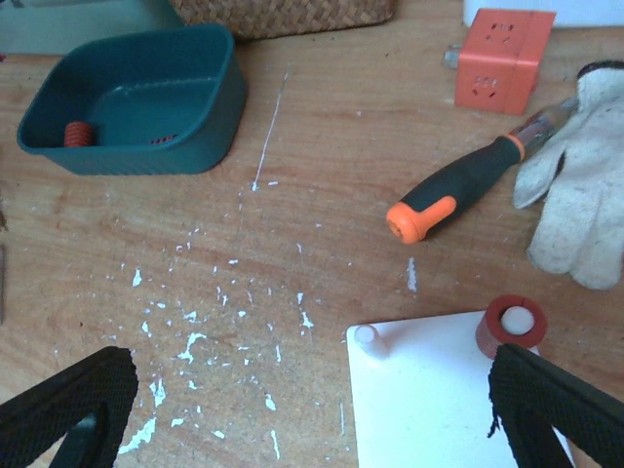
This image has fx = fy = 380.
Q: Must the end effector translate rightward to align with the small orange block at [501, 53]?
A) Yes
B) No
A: A
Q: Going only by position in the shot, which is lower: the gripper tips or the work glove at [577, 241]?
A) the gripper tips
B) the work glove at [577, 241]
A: A
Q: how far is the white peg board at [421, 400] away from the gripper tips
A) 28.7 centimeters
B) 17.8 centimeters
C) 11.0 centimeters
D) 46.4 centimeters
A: B
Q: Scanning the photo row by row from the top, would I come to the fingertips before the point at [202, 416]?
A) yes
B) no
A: A
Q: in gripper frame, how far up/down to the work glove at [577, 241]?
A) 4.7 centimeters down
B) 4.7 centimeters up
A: A
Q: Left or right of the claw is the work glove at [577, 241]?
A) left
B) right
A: B
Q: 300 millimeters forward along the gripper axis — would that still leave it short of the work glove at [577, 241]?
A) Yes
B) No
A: B
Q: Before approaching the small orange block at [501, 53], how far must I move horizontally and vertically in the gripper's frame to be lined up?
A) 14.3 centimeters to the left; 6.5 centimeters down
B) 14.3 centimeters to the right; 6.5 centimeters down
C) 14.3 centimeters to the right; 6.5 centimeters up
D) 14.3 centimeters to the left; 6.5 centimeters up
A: C
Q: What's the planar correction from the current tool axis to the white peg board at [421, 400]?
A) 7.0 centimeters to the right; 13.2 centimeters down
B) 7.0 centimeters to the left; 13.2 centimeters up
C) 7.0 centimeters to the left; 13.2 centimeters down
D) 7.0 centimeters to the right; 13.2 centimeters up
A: A
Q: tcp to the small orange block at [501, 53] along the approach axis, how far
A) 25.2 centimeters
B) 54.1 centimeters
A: A
